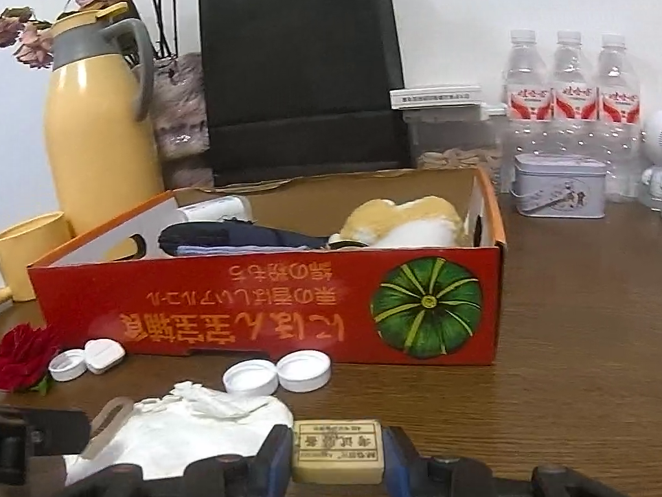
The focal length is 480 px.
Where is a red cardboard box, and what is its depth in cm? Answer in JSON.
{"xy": [361, 305], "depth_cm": 26.0}
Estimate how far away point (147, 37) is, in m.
0.451
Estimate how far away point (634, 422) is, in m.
0.202
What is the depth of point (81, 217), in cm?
50.4
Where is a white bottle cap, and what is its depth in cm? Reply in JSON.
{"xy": [303, 370], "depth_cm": 26.8}
